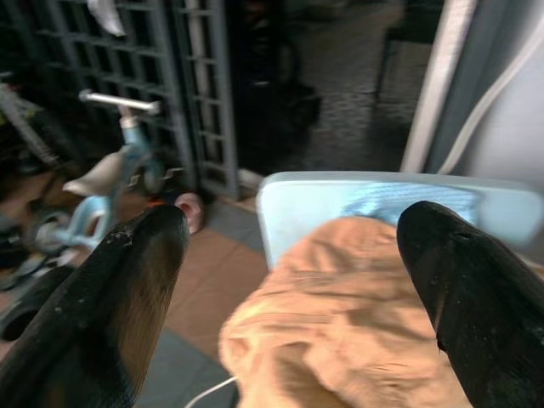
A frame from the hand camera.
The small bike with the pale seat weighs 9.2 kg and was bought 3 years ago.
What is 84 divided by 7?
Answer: 84 divided by 7 is 12.
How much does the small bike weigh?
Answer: The small bike weighs 9.2 kg.
How far from the camera would you say the tan garment at (340, 297) is?
Answer: 12.2 inches
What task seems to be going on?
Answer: Handling or folding cloth
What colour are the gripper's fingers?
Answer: Black
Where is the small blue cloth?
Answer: The small blue cloth is on the pale, light-blue surface, next to the tan fabric.
How big is the depth gap between the spot at (13, 237) and the spot at (375, 328)?
Answer: 29.5 inches
